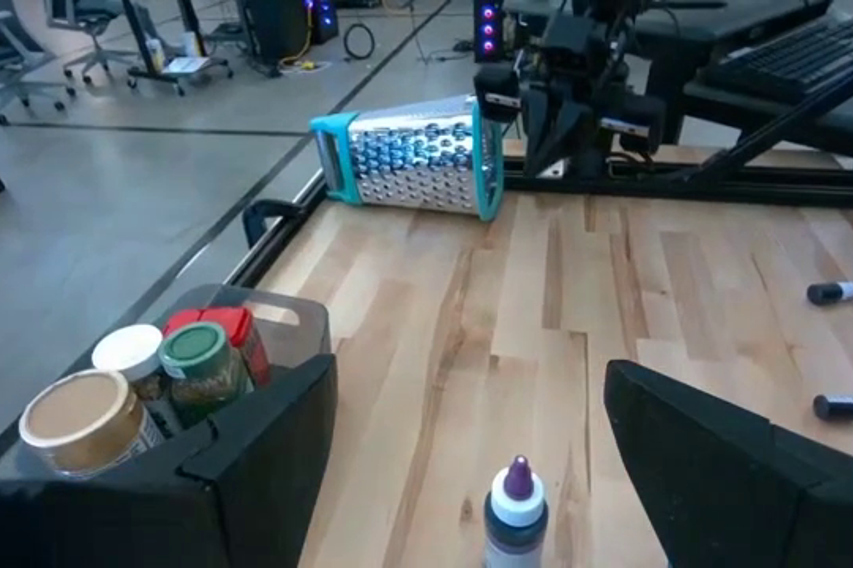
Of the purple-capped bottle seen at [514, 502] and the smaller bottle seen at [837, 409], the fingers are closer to the purple-capped bottle.
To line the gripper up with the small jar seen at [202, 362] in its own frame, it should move 0.157 m to the left and 0.103 m down.
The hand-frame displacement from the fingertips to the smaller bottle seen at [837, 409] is 0.306 m to the right, 0.164 m down and 0.239 m forward.
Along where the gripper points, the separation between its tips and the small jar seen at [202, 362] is 0.200 m.
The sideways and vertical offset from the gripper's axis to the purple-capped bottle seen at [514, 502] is 0.034 m to the right and 0.134 m down.
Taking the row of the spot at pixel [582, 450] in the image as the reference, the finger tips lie above it.
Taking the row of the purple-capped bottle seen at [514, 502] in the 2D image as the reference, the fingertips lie above it.
